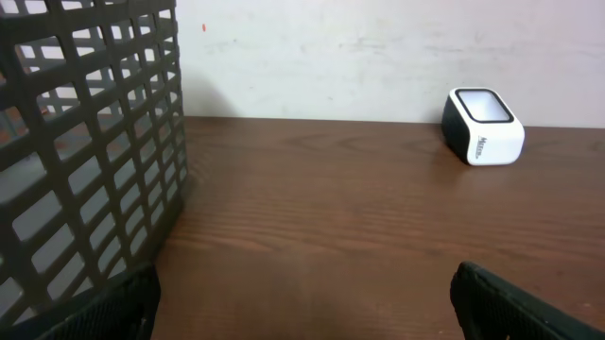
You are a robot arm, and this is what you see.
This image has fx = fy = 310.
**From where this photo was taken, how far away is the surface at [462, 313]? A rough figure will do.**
89 mm

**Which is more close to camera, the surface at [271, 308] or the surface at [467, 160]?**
the surface at [271, 308]

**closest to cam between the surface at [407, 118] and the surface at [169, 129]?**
the surface at [169, 129]

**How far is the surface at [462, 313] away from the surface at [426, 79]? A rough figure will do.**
556 mm

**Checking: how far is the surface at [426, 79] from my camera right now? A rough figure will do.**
571 mm

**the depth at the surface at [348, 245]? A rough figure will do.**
333 mm

